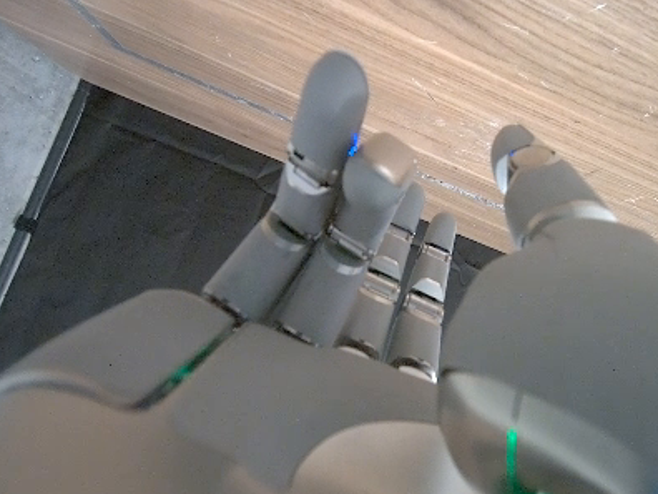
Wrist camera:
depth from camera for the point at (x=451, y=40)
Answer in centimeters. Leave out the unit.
23

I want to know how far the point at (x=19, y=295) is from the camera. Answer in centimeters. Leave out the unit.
78

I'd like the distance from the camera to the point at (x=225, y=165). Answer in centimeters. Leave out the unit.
76

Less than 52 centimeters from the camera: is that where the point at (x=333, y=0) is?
yes

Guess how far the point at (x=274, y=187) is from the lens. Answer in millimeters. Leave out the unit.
744

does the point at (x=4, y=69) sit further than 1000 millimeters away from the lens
no

